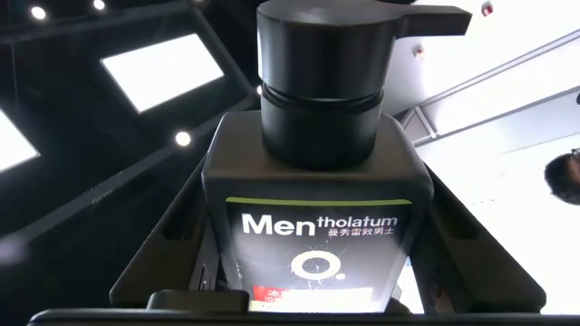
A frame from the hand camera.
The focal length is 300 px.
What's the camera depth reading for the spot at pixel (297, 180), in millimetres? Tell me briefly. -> 81 mm, roughly.
